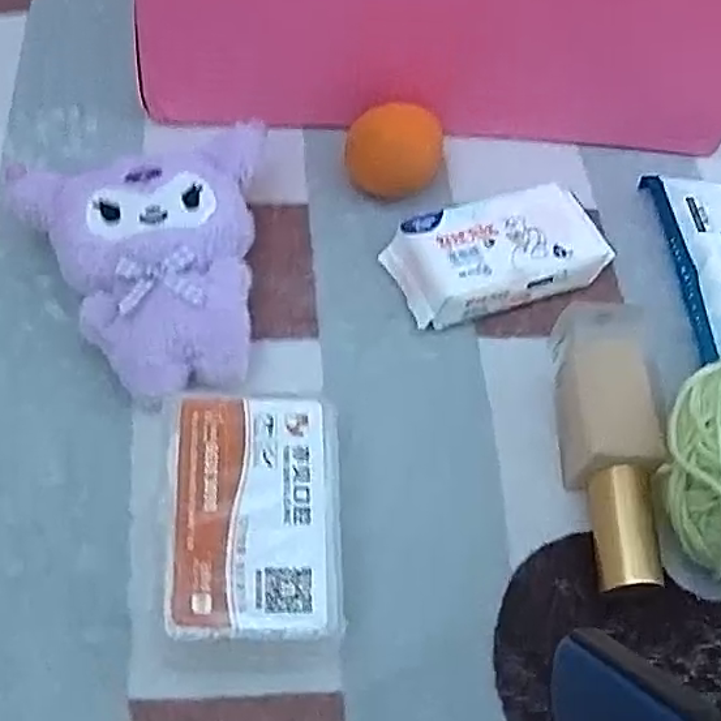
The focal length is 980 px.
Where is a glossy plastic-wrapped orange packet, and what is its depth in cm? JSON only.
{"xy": [257, 522], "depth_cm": 31.5}
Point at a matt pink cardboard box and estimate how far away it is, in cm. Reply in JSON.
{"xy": [450, 39], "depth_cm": 38.6}
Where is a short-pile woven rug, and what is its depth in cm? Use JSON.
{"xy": [33, 417], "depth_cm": 36.7}
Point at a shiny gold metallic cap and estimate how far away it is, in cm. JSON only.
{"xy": [619, 522], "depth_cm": 32.9}
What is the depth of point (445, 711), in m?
0.320
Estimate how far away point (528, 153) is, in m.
0.439
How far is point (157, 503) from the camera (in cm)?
35.2
